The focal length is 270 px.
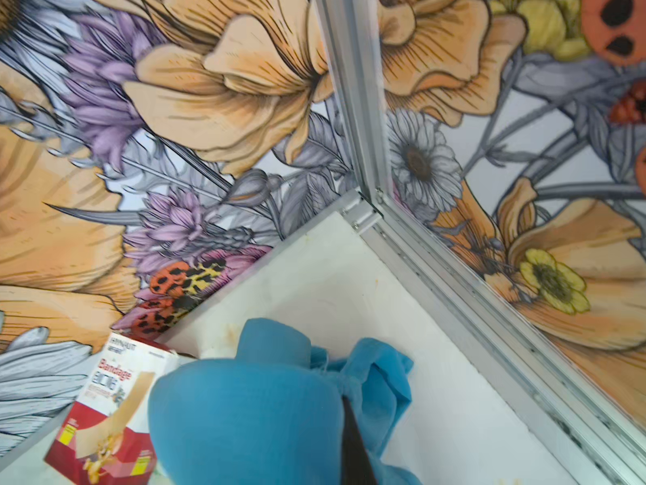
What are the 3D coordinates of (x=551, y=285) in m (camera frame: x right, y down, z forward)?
(0.202, 0.036, 0.232)

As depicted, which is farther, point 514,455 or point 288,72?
point 288,72

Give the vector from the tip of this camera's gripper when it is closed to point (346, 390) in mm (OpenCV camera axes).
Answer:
(8, 0, 14)

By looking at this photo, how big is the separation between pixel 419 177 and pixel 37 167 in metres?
0.351

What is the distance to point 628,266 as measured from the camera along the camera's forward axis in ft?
0.542

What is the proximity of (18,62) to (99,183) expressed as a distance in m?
0.084

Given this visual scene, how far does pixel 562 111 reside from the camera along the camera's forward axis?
0.152m

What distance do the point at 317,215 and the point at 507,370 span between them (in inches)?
11.30

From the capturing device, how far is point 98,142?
224 mm

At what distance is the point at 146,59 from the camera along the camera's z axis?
21.0 cm

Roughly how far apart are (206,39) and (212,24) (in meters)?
0.011

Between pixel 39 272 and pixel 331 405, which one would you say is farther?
pixel 39 272

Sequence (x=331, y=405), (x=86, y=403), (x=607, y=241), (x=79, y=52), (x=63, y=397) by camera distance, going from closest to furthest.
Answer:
(x=331, y=405)
(x=607, y=241)
(x=79, y=52)
(x=86, y=403)
(x=63, y=397)

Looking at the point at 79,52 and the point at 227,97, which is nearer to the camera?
the point at 79,52

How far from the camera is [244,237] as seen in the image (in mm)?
368

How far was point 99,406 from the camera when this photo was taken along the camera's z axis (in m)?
0.297

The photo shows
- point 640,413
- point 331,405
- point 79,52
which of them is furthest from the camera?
point 640,413

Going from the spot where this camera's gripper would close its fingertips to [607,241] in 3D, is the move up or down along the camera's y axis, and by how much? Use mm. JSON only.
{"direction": "up", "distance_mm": 56}

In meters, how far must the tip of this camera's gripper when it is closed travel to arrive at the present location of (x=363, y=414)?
0.132

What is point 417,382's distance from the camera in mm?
255

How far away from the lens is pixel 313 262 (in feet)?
1.160

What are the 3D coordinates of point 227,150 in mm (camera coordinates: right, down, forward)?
(-98, -86, 284)

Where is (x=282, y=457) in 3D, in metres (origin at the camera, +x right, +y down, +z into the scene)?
(-0.010, 0.052, 0.067)

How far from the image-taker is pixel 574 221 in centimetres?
18.0

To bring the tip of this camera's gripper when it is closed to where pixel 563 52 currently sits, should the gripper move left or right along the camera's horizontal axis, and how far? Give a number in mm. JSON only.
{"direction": "right", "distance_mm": 119}

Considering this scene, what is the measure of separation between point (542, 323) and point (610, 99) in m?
0.222

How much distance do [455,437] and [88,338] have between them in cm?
41.7
